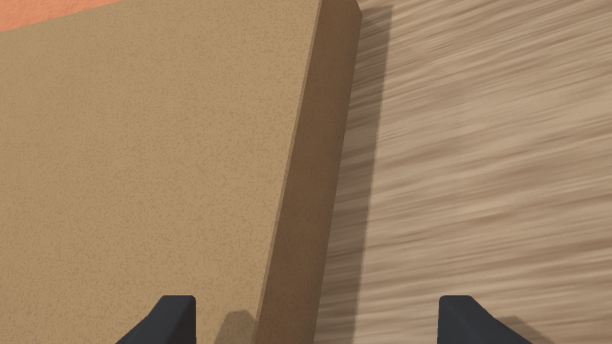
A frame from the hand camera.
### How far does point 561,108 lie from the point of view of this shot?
Approximately 15.1 cm.

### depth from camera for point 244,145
Approximately 14.8 cm.

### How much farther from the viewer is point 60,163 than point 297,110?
Approximately 4.4 cm.

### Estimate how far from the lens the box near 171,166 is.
Approximately 15.9 cm.

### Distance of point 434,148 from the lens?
Approximately 16.4 cm.

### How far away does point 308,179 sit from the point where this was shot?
Approximately 15.0 cm.

